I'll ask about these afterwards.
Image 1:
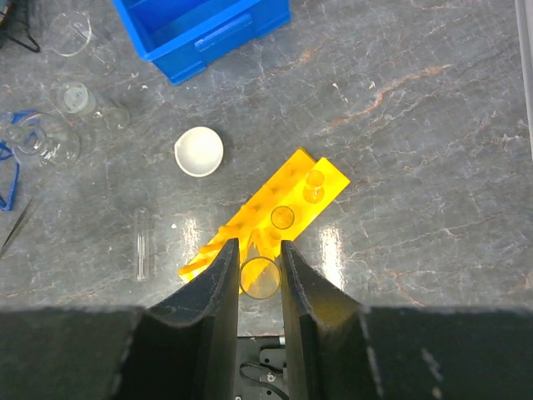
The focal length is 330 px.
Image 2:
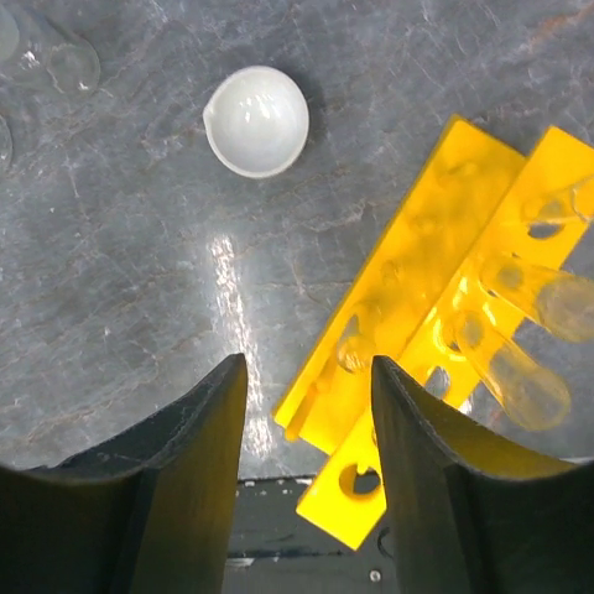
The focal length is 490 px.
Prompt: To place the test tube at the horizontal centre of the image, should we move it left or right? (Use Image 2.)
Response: left

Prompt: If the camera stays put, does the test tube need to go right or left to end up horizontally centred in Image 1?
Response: right

